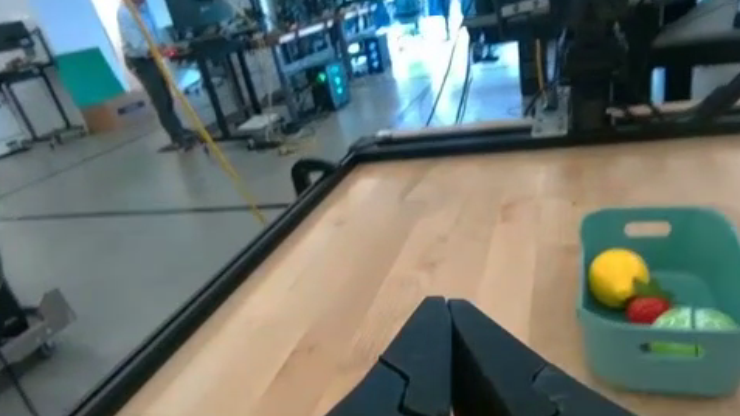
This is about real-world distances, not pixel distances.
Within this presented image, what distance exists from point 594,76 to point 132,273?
2377mm

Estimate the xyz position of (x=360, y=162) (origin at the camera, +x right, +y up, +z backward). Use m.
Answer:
(-0.013, 0.072, -0.812)

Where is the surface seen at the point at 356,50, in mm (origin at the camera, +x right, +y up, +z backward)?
(-125, 1513, -4965)

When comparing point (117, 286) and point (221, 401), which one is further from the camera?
point (117, 286)

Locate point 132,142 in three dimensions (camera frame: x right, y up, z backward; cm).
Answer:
(-241.9, 66.5, -535.2)

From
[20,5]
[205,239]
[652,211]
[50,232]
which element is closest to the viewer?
[652,211]

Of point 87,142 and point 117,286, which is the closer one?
point 117,286

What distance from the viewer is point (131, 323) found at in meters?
2.070

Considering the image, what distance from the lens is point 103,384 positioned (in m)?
0.395

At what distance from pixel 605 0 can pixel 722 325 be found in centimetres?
33.0

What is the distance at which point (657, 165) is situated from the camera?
0.579m

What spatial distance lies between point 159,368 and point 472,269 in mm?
285

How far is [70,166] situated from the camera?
16.230 feet

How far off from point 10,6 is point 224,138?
2797 millimetres

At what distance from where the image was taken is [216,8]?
396.4 centimetres

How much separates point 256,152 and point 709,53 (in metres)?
3.511

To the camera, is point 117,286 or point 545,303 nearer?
point 545,303

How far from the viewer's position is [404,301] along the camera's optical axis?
0.436m

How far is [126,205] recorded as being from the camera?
352.9 centimetres

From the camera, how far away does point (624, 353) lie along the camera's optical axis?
276 mm

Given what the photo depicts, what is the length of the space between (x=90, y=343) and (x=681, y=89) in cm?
212.5

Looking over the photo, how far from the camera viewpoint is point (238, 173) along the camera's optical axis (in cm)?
369.5

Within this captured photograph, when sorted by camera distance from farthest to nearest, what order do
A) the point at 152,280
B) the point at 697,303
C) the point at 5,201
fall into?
1. the point at 5,201
2. the point at 152,280
3. the point at 697,303
